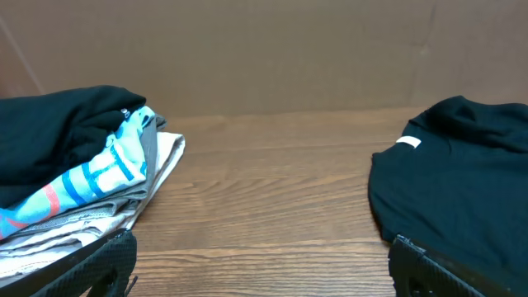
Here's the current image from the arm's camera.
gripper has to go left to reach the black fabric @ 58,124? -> Yes.
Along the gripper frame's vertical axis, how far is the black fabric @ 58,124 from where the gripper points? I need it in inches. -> Down by 1.6 inches.
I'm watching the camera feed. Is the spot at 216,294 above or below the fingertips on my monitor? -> Below.
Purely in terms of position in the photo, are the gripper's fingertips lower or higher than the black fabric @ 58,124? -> Lower.
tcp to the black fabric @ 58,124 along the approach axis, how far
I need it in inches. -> Around 8.9 inches.
